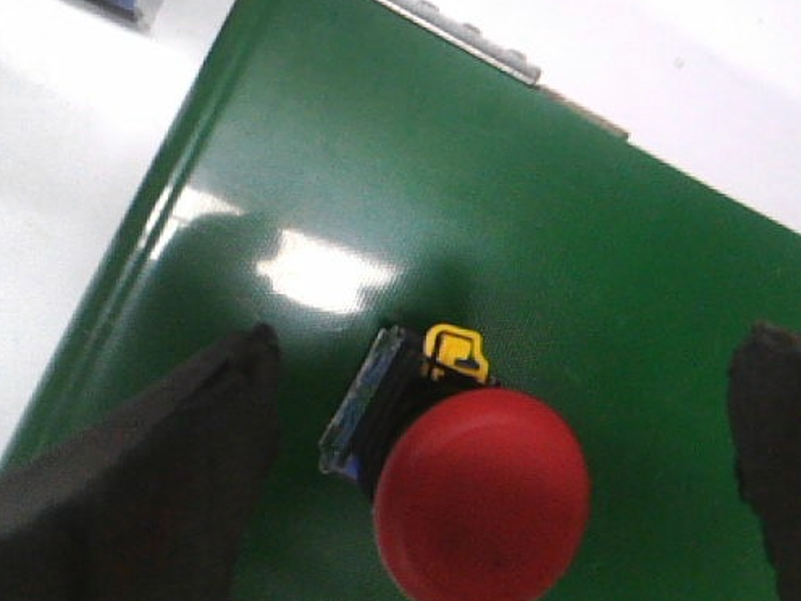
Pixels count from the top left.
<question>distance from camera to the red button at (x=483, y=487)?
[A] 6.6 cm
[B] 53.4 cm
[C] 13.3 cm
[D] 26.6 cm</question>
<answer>C</answer>
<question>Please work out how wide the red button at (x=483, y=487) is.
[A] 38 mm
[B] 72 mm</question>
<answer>A</answer>
